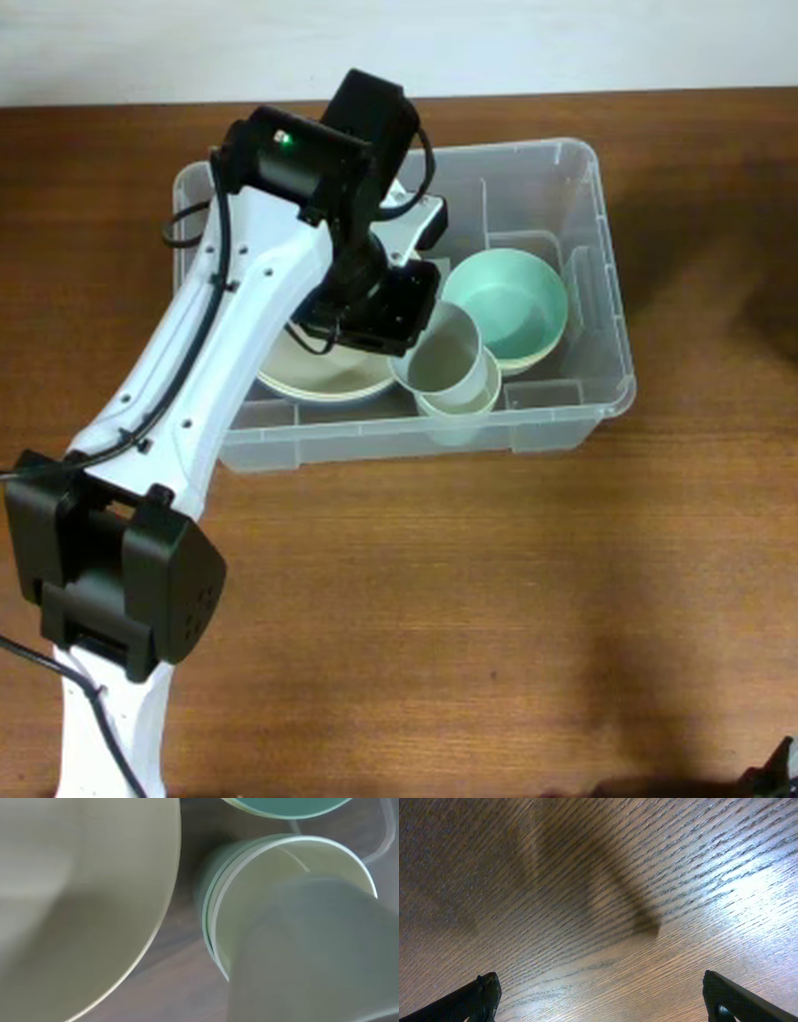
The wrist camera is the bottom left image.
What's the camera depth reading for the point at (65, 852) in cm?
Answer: 20.5 centimeters
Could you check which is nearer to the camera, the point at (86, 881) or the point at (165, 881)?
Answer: the point at (165, 881)
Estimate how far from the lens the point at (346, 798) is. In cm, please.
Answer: 17.8 centimeters
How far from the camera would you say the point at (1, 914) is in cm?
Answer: 20.2 centimeters
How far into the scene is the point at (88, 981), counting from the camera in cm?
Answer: 18.1 centimeters
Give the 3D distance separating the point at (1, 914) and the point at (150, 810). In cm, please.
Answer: 9.9 centimeters
